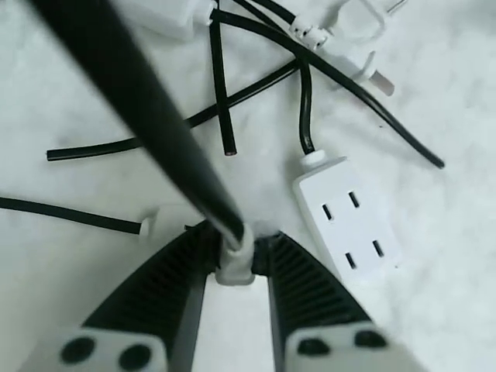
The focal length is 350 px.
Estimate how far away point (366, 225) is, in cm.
15.7
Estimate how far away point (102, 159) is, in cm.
18.4
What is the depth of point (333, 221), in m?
0.16
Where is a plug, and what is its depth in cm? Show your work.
Position in the image: (235, 270)
Edge pixels: (220, 254), (253, 254)
Size in pixels = 253 - 220 = 33 px
Actual size ~ 1.1 cm
Distance = focal length * actual size / size in pixels = 350 * 1.1 / 33 = 11.7 cm
